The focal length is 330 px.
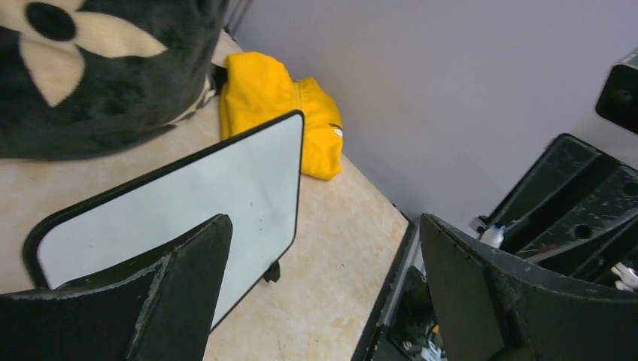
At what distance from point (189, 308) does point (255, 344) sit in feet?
1.106

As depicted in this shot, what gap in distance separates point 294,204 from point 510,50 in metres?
0.545

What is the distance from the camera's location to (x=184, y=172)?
24.9 centimetres

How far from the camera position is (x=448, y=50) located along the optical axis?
692 mm

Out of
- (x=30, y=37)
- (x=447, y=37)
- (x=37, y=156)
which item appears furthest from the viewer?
(x=447, y=37)

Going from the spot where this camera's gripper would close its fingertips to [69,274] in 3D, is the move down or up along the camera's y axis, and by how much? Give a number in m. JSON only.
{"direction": "down", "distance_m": 0.036}

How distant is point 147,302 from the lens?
8.0 centimetres

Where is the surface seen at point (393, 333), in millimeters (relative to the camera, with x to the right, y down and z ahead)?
(114, 253, 535)

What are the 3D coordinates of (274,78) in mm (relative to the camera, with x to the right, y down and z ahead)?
(-107, -221, 702)

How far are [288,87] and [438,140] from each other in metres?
0.371

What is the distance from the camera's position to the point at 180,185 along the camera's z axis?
24.8cm

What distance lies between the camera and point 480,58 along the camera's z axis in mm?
673

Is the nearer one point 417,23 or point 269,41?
point 417,23

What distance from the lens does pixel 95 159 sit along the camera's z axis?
1.348ft

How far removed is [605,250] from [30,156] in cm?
51.7

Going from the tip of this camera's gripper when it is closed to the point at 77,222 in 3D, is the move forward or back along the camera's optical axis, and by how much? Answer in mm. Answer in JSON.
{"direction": "forward", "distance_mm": 35}

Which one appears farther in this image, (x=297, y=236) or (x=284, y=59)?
(x=284, y=59)

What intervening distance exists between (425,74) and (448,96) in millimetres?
73

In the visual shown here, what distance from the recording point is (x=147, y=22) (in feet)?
1.048

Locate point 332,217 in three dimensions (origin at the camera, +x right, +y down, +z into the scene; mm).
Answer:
(17, 73, 639)

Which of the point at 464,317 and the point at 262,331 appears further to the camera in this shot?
the point at 262,331

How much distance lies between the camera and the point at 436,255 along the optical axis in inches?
4.94

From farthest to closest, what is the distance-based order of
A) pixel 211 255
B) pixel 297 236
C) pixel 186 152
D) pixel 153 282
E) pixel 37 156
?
pixel 297 236
pixel 186 152
pixel 37 156
pixel 211 255
pixel 153 282

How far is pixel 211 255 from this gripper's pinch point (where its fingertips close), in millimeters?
52

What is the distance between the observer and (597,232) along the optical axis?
0.569 ft

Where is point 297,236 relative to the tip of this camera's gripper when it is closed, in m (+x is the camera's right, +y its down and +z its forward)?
(-0.045, 0.075, 0.402)

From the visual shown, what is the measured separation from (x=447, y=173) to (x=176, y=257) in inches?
30.60
